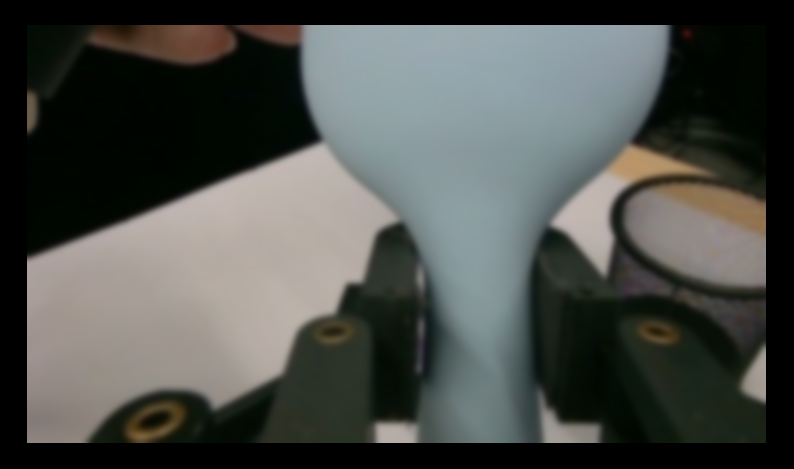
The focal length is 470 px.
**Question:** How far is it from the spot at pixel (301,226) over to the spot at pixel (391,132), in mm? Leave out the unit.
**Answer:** 345

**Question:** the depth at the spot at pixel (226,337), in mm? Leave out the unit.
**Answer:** 319

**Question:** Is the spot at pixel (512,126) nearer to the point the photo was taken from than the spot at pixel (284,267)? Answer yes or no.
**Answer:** yes

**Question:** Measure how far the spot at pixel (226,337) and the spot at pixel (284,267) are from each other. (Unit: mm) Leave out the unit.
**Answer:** 71

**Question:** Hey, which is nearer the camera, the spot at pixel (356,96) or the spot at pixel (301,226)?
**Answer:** spot at pixel (356,96)

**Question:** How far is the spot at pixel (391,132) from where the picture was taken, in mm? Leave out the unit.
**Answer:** 71

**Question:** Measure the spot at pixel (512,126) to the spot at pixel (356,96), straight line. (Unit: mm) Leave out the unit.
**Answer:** 25

